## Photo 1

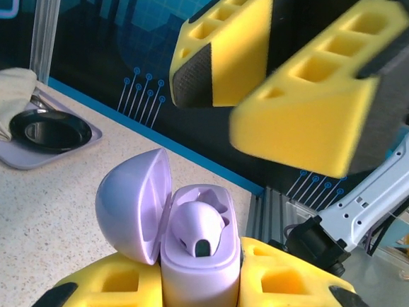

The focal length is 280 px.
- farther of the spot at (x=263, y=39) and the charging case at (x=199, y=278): The spot at (x=263, y=39)
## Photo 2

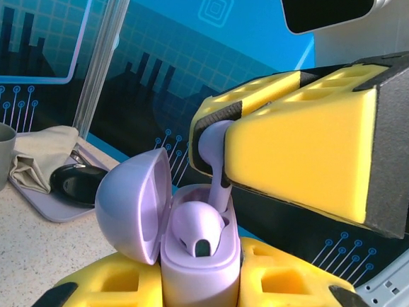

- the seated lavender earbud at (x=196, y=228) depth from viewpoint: 6.5cm
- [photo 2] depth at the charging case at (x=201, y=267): 6.2cm
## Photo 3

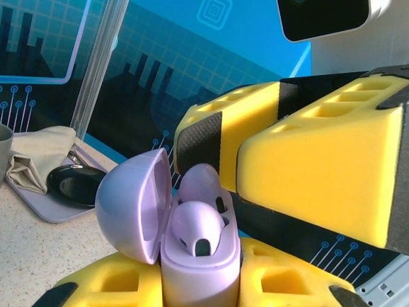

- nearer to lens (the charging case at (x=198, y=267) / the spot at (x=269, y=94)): The charging case at (x=198, y=267)
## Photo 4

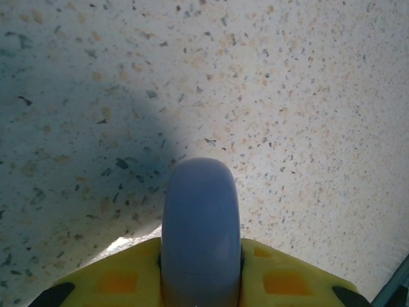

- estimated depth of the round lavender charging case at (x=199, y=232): 6.3cm
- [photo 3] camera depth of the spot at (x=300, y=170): 6.9cm
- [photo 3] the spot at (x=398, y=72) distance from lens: 9.2cm
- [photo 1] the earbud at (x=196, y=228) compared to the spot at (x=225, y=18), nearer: The earbud at (x=196, y=228)
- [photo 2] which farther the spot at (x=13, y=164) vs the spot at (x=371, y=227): The spot at (x=13, y=164)
